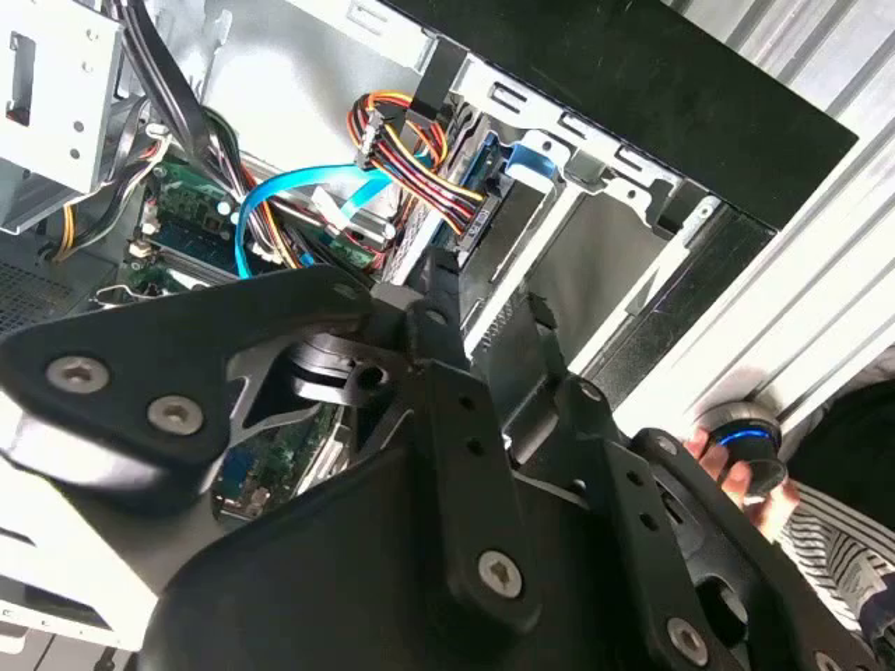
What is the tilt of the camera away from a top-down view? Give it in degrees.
34
